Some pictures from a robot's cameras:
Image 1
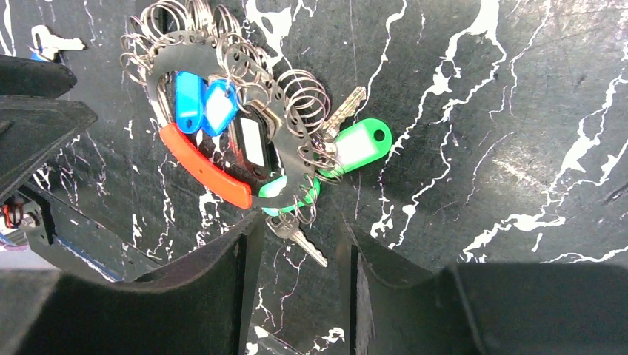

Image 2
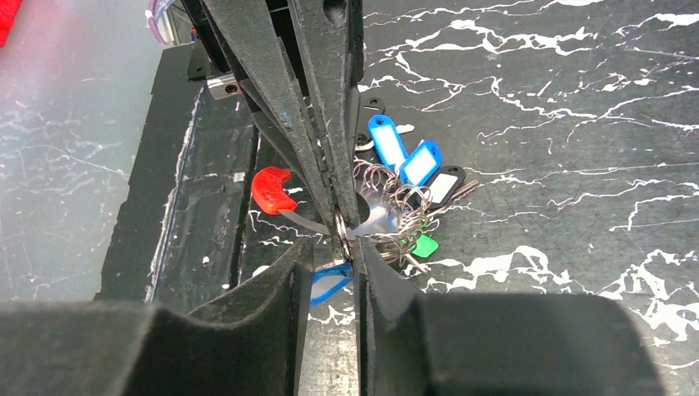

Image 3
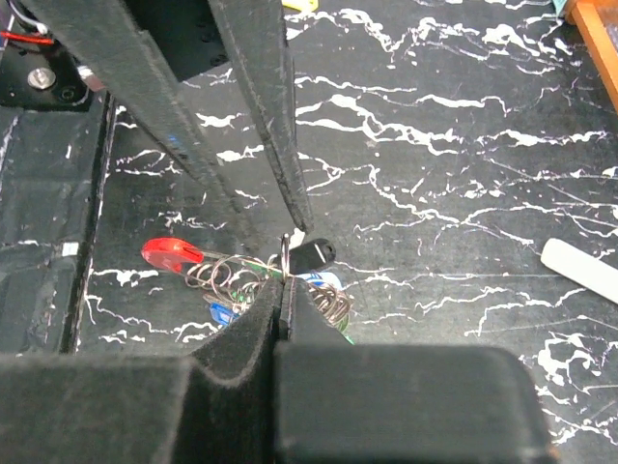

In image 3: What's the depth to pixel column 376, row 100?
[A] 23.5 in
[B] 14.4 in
[B]
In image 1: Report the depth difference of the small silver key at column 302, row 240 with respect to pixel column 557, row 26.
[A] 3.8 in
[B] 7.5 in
[A]
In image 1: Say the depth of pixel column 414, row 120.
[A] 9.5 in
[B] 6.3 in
[B]
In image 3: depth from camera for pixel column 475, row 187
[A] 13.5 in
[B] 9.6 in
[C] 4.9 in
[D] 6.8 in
[A]
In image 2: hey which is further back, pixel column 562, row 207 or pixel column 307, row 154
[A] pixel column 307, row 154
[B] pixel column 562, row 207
[B]
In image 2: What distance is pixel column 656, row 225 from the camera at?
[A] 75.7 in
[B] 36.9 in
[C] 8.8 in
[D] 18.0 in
[C]
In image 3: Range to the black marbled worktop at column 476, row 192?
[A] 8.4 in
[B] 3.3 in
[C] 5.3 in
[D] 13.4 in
[D]
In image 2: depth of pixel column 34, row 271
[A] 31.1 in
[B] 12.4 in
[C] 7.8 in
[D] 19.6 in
[B]
